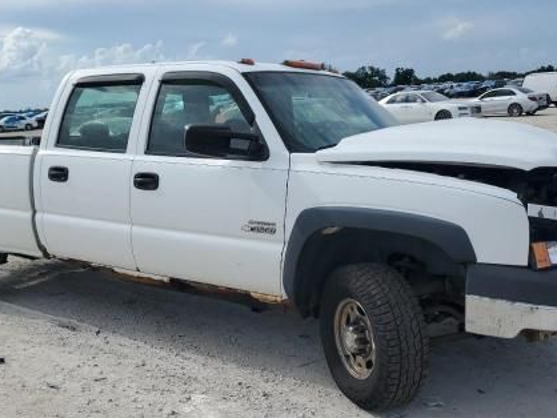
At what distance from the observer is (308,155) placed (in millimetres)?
4191

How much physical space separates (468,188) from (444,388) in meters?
1.43

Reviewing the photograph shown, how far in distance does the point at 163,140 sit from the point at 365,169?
1.56m

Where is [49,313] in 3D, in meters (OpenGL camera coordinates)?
(-1.93, -0.88, -6.04)

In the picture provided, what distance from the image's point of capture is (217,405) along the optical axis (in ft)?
13.6

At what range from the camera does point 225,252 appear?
176 inches

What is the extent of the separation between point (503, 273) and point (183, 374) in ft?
7.10

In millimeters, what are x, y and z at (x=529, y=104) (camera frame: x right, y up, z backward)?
(11047, 4584, -33072)

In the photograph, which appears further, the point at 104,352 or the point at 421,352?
the point at 104,352

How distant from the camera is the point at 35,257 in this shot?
5939 mm

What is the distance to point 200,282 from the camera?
4753mm

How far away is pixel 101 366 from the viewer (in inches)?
188

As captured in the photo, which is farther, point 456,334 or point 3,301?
point 3,301

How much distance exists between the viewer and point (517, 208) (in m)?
3.47

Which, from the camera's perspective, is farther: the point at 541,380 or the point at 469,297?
the point at 541,380

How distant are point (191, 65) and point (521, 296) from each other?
2.63 meters

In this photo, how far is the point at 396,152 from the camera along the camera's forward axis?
3854mm

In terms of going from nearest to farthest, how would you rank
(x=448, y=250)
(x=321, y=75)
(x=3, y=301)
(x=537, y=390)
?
(x=448, y=250) < (x=537, y=390) < (x=321, y=75) < (x=3, y=301)

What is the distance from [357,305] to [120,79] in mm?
2500

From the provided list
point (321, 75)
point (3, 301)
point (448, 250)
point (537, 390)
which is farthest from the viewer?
point (3, 301)

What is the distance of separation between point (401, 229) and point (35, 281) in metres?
4.64

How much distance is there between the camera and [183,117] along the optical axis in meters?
4.84

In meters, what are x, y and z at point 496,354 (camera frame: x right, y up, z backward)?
(1.46, -0.98, -4.91)
